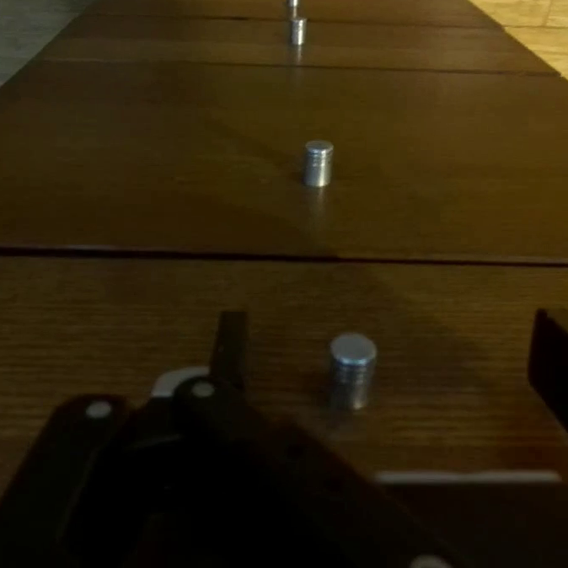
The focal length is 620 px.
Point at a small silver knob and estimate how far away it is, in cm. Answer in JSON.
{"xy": [352, 372], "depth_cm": 15.5}
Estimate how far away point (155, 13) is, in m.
0.512
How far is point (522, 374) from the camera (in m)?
0.170
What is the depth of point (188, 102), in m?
0.342
